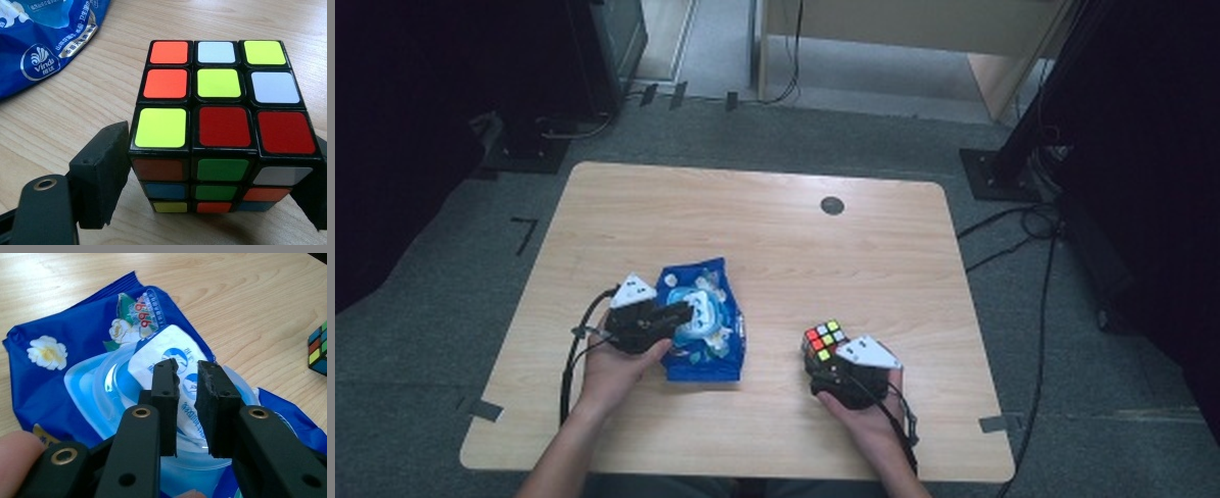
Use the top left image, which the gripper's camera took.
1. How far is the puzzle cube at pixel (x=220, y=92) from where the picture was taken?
Approximately 6.7 centimetres.
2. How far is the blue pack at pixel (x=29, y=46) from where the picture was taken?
Approximately 15.0 centimetres.
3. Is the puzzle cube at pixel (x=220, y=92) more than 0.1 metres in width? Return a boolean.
False
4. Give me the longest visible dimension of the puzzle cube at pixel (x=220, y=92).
Approximately 7.3 centimetres.
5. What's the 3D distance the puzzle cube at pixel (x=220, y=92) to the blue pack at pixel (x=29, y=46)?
Approximately 14.9 centimetres.
